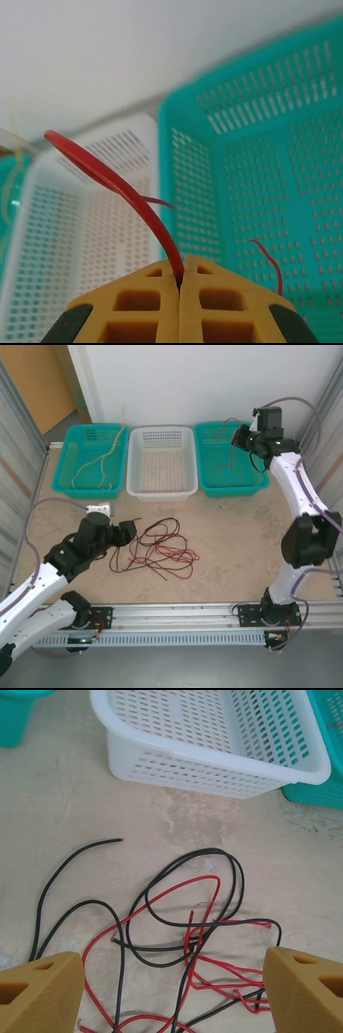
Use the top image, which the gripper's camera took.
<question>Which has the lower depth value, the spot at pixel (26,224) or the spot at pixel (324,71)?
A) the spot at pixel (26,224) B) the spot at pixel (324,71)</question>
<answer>B</answer>
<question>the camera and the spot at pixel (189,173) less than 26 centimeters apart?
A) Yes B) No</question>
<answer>B</answer>
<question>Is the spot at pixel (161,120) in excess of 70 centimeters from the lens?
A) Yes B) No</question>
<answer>B</answer>
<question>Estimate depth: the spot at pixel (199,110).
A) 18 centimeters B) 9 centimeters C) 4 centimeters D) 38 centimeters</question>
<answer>D</answer>
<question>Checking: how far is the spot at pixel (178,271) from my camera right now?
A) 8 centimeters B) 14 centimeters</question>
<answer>A</answer>
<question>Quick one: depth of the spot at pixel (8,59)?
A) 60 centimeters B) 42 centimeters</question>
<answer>B</answer>
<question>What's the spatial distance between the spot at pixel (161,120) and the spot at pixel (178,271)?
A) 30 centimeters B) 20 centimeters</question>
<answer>A</answer>
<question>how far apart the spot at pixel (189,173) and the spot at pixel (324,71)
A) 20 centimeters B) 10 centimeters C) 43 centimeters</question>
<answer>A</answer>
